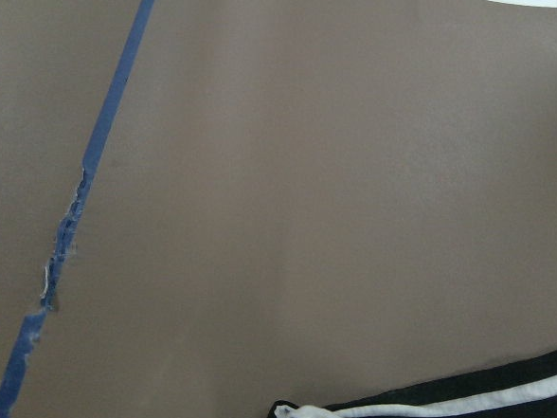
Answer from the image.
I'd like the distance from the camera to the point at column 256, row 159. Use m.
Close to 0.278 meters.
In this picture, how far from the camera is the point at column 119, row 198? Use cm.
About 26.0 centimeters from the camera.
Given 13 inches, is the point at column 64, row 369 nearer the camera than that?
yes
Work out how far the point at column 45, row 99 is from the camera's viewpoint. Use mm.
Roughly 285 millimeters.
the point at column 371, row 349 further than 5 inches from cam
yes
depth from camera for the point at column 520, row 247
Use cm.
About 26.6 centimeters from the camera.
